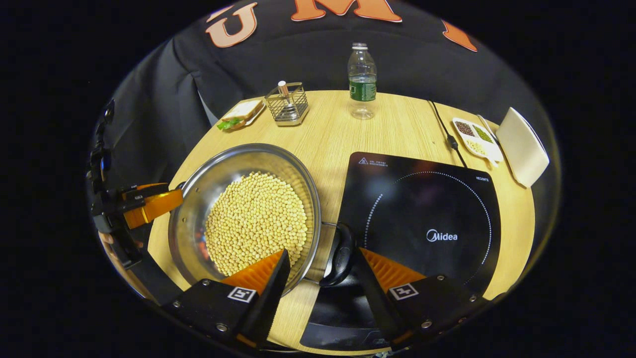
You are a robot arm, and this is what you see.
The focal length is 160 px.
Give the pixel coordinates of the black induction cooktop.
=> 422,209
